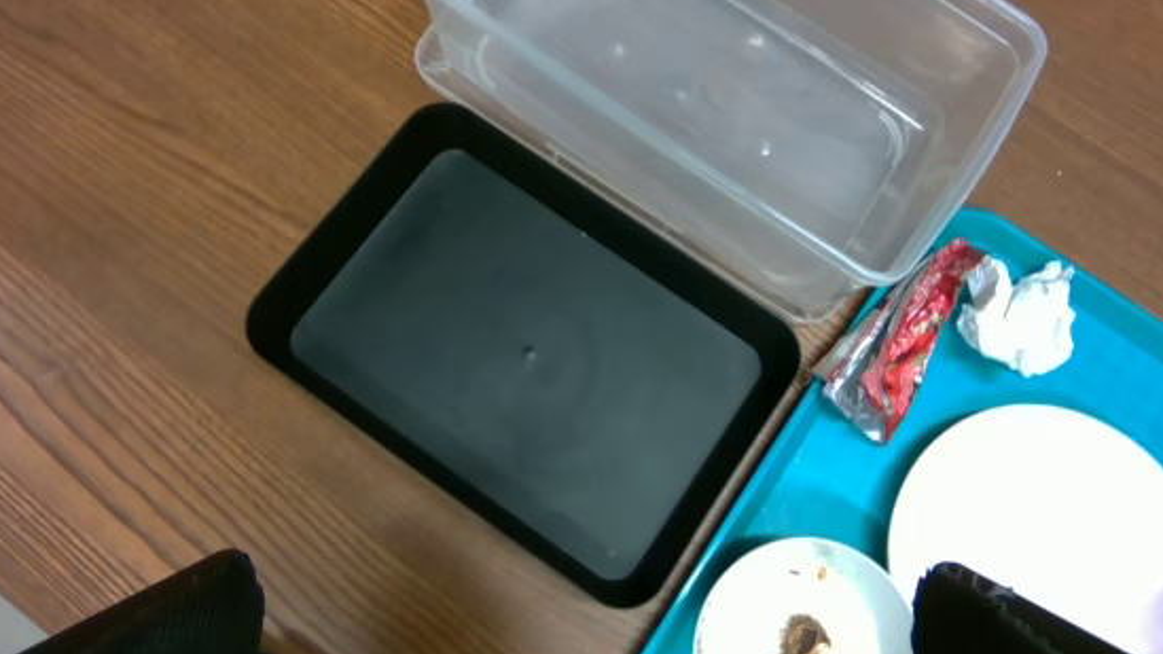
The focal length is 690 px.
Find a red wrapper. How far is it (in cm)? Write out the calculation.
Position in the image: (873, 367)
Edge pixels: (844, 412), (982, 259)
Size in the image = √((982 - 844)² + (412 - 259)²) = 206 px
Actual size ≈ 12.6 cm
Depth = focal length · actual size / size in the image = 690 · 12.6 / 206 = 42.2 cm
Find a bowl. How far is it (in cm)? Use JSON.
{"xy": [803, 576], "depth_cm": 38.4}
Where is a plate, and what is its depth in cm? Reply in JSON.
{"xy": [1039, 502], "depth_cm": 40.8}
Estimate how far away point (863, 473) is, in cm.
41.2
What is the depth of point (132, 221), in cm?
41.7
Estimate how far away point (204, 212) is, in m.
0.420
